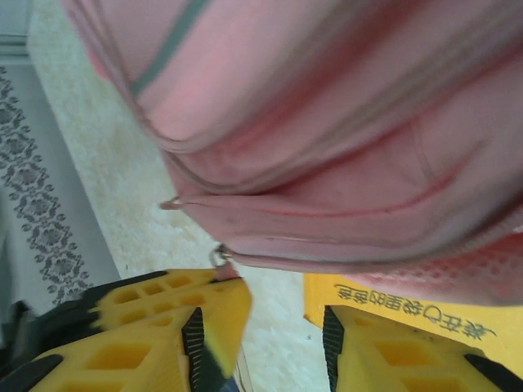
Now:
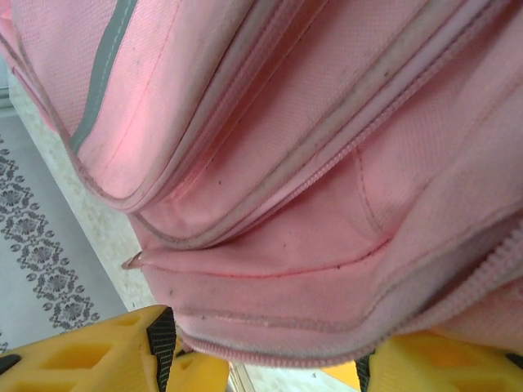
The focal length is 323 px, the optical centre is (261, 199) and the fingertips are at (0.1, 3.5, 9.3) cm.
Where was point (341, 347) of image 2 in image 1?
[404, 253]
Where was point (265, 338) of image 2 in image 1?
[331, 251]
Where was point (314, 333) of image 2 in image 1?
[378, 248]
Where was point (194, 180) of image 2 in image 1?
[255, 132]
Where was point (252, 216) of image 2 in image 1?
[316, 161]
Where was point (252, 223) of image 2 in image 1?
[310, 170]
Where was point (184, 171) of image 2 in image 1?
[261, 119]
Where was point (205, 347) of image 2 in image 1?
[267, 261]
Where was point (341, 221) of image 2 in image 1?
[395, 173]
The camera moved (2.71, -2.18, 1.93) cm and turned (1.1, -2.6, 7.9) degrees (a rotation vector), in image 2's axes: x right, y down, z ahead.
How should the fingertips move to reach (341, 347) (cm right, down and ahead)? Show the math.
Same point in image 1: (404, 253)
Lens distortion: small
With the camera's turn undone = (404, 253) rotated by (-1.1, 2.6, -7.9) degrees = (429, 239)
Parallax in y = 239 - 347 = -108 px
Pixels from centre = 239 - 199 = 40 px
Depth = (focal length × move down - pixels from centre × move ahead) / parallax = (323 × (-2.18) - 40 × 1.93) / (-108) = (-704.14 - 77.2) / (-108) = -781.34 / (-108) = 7.2 cm
Right of the camera = (x - centre x) × depth / focal length = (341 - 261) × 7.2 / 323 = 1.8 cm
Down from the camera = (y - centre y) × depth / focal length = (347 - 199) × 7.2 / 323 = 3.3 cm
Offset = (right, down, depth) - fingertips = (1.8, 3.3, 7.2) - (0.1, 3.5, 9.3) = (1.7, -0.2, -2.1) cm
Would the fingertips close on that exact spot? maybe
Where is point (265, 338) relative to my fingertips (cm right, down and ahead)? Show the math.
Same point in image 1: (331, 251)
Lens distortion: small
With the camera's turn undone = (331, 251) rotated by (-1.1, 2.6, -7.9) degrees = (354, 247)
Parallax in y = 247 - 338 = -91 px
Pixels from centre = 247 - 199 = 48 px
Depth = (focal length × move down - pixels from centre × move ahead) / parallax = (323 × (-2.18) - 48 × 1.93) / (-91) = (-704.14 - 92.64) / (-91) = -796.78 / (-91) = 8.8 cm
Right of the camera = (x - centre x) × depth / focal length = (265 - 261) × 8.8 / 323 = 0.1 cm
Down from the camera = (y - centre y) × depth / focal length = (338 - 199) × 8.8 / 323 = 3.8 cm
Offset = (right, down, depth) - fingertips = (0.1, 3.8, 8.8) - (0.1, 3.5, 9.3) = (0.0, 0.3, -0.5) cm
Would the fingertips close on that exact spot? yes
